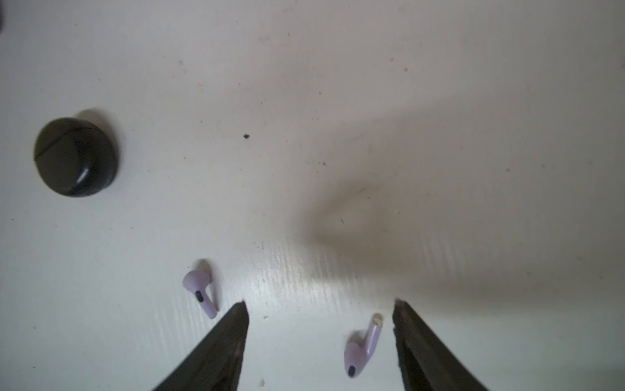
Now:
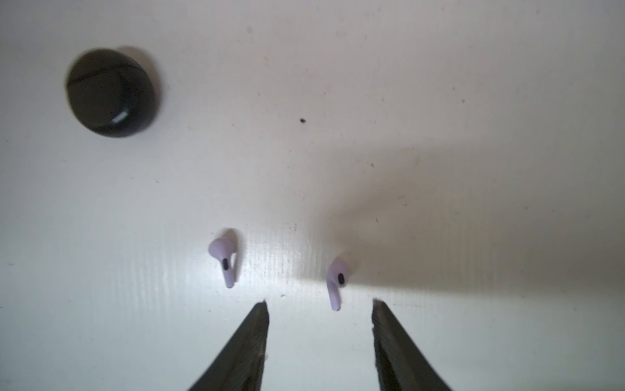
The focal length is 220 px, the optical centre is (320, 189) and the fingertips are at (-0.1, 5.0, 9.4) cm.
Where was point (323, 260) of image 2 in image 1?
[297, 272]
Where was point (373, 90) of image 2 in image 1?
[308, 86]
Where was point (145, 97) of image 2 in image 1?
[103, 153]
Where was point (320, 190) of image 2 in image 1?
[279, 202]
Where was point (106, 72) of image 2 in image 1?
[61, 139]
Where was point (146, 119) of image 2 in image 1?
[110, 172]
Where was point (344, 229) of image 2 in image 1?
[310, 237]
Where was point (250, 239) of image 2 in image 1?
[223, 267]
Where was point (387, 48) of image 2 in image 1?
[313, 39]
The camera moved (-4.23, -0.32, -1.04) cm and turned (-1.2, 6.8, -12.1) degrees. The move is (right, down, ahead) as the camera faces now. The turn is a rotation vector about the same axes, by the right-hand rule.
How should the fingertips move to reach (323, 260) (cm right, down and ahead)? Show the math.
Same point in image 1: (297, 272)
Lens distortion: small
Corrected for the turn = (297, 272) rotated by (1.2, -6.8, 12.1) degrees = (254, 259)
Parallax in x = 254 - 323 = -69 px
Pixels from centre = 254 - 320 = -66 px
Depth = (focal length * move right - pixels from centre * move ahead) / parallax = (220 * (-4.23) - (-66) * (-1.04)) / (-69) = (-930.6 - 68.64) / (-69) = -999.24 / (-69) = 14.5 cm
Right of the camera ≈ 0.3 cm
Down from the camera ≈ 4.4 cm
Offset = (right, down, depth) - fingertips = (0.3, 4.4, 14.5) - (-0.1, 5.0, 9.4) = (0.4, -0.6, 5.1) cm
Would the fingertips close on that exact spot? no
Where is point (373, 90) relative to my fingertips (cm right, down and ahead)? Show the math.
Same point in image 1: (308, 86)
Lens distortion: small
Corrected for the turn = (308, 86) rotated by (1.2, -6.8, 12.1) degrees = (304, 77)
Parallax in x = 304 - 373 = -69 px
Pixels from centre = 304 - 320 = -16 px
Depth = (focal length * move right - pixels from centre * move ahead) / parallax = (220 * (-4.23) - (-16) * (-1.04)) / (-69) = (-930.6 - 16.64) / (-69) = -947.24 / (-69) = 13.7 cm
Right of the camera ≈ 3.3 cm
Down from the camera ≈ -5.8 cm
Offset = (right, down, depth) - fingertips = (3.3, -5.8, 13.7) - (-0.1, 5.0, 9.4) = (3.4, -10.8, 4.3) cm
Would the fingertips close on that exact spot? no
